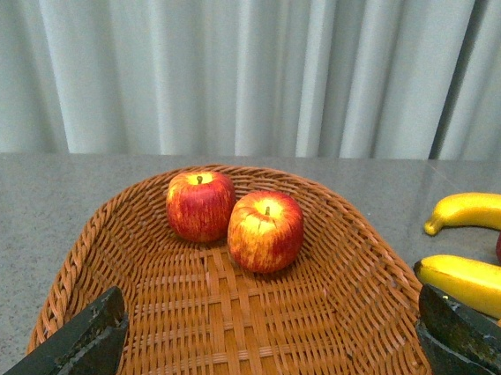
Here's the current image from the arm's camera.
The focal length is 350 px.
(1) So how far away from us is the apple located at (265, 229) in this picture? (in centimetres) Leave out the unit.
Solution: 29
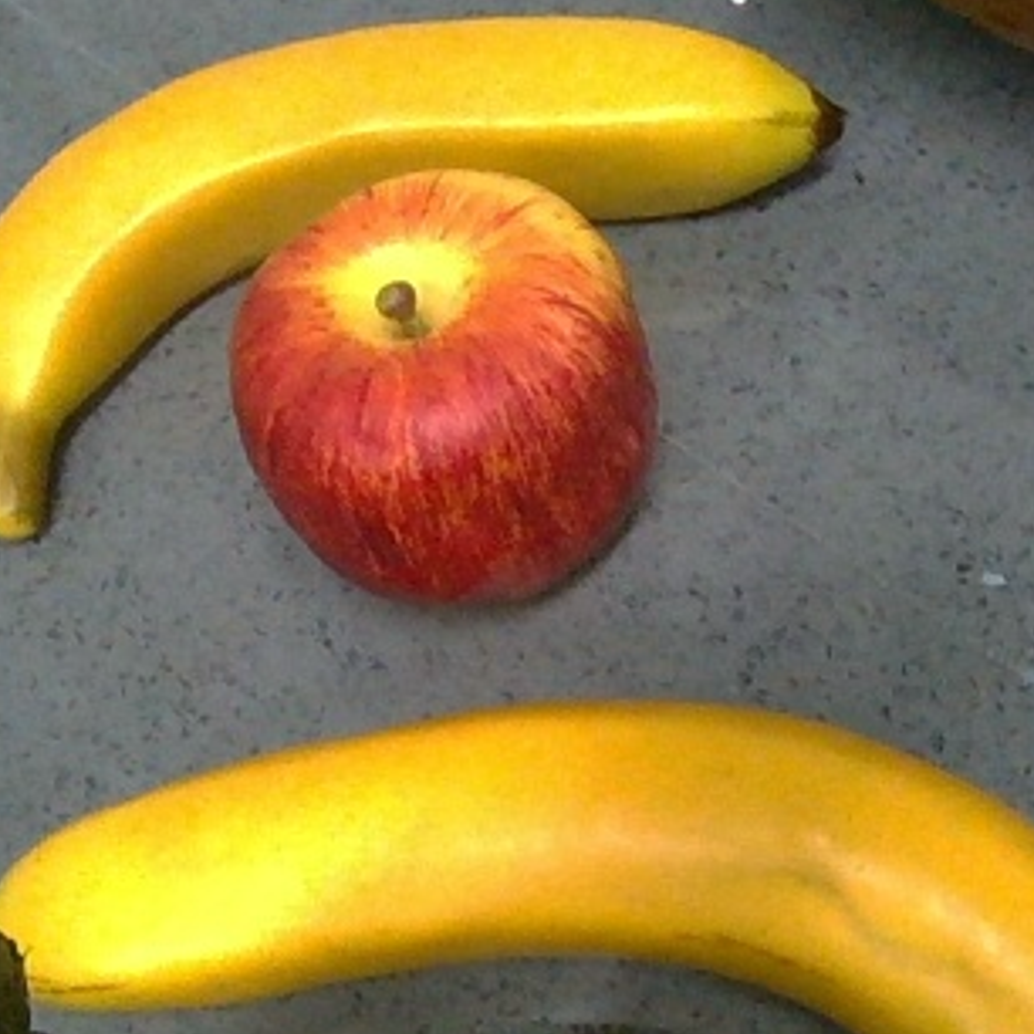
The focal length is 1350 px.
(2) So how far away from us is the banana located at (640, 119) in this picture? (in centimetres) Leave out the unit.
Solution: 26
